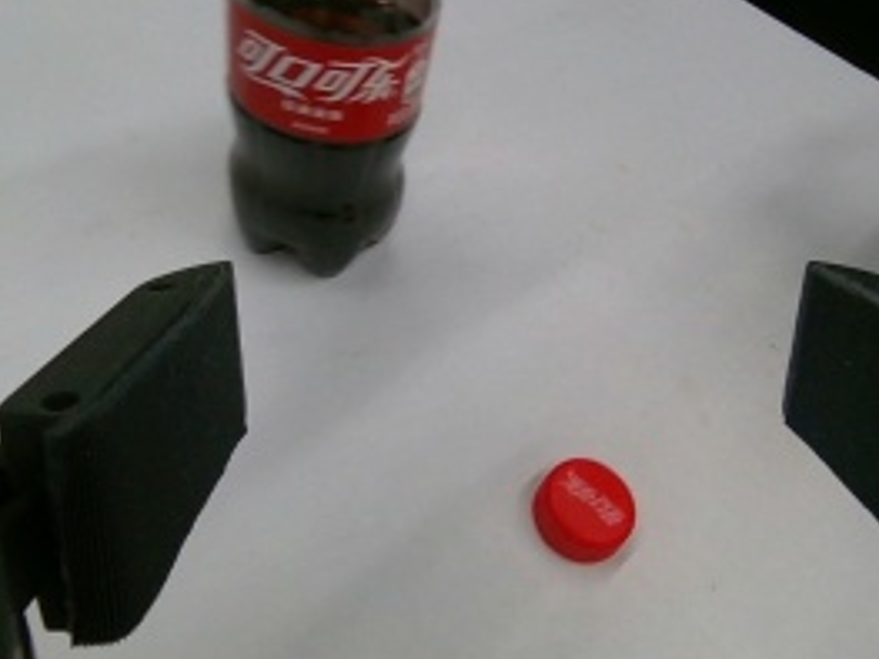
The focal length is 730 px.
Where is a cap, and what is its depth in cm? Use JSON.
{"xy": [583, 510], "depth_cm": 21.7}
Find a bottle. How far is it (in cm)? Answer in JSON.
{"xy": [329, 81], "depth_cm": 20.0}
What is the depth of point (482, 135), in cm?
34.4
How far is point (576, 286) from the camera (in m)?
0.294
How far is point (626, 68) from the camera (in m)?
0.414
